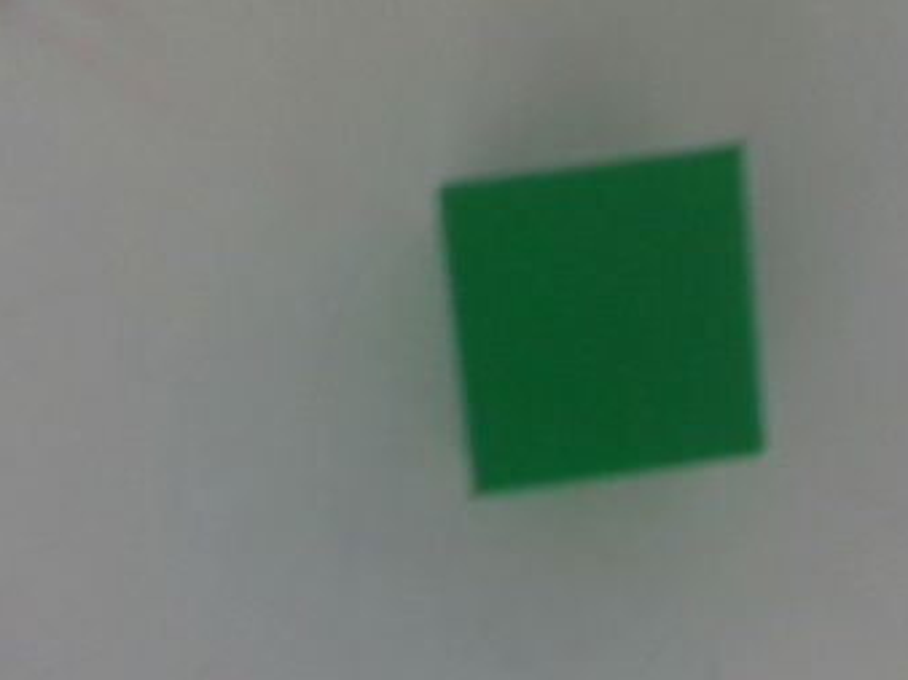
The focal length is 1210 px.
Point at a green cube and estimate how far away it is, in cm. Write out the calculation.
Pixel: (597, 315)
Endpoints: (589, 164), (626, 474)
Size in the image = √((626 − 589)² + (474 − 164)²) = 312 px
True size ≈ 5.2 cm
Depth = focal length × true size ÷ size in the image = 1210 × 5.2 ÷ 312 = 20.2 cm
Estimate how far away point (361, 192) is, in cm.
24.1
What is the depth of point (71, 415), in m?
0.243
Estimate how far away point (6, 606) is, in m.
0.246
